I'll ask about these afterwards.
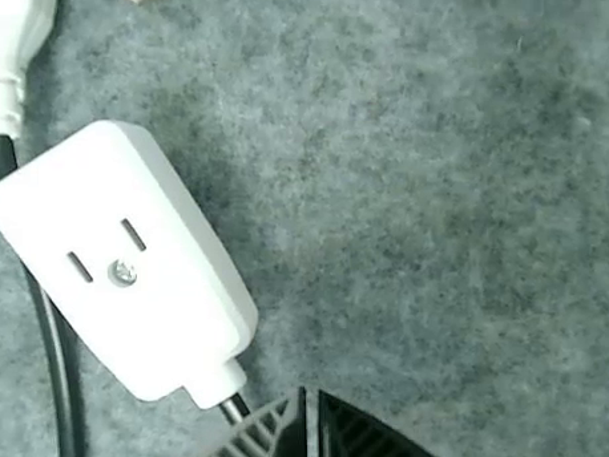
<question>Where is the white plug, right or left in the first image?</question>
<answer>left</answer>
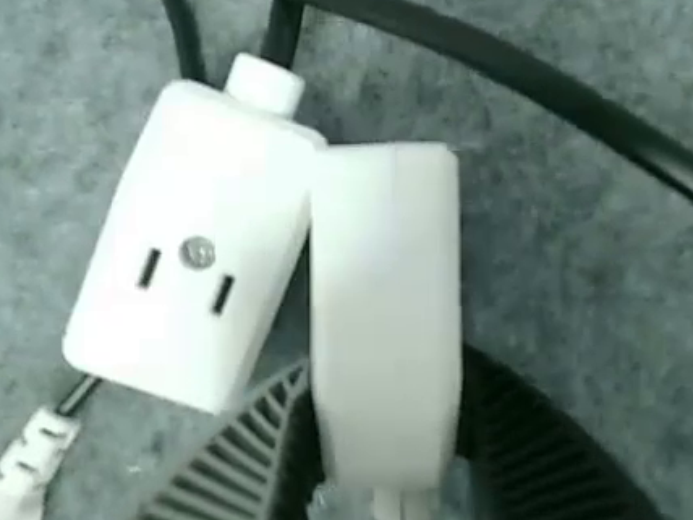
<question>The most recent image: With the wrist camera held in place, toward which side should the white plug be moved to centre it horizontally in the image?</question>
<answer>right</answer>
